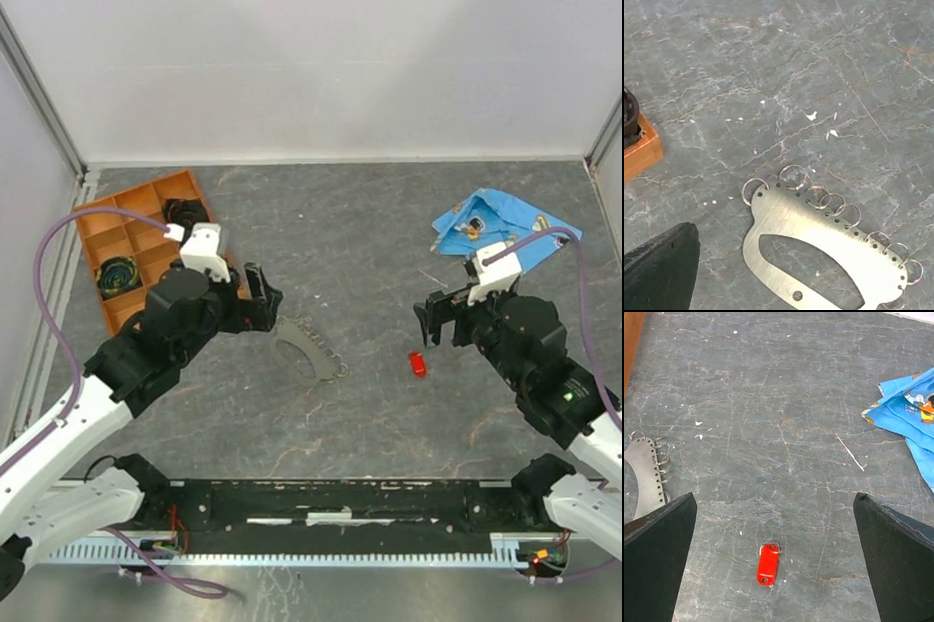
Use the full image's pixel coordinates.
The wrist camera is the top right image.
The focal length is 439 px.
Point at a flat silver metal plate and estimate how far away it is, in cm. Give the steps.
Location: (824, 252)
Edge pixels: (754, 223), (883, 303)
Span in pixels = √((883 − 754)² + (303 − 223)²) = 152 px
True span ≈ 12.7 cm
Depth = focal length × true span / span in pixels = 439 × 12.7 / 152 = 36.7 cm
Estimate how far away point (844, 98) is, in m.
0.418
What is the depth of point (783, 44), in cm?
41.5
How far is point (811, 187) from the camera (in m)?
0.383
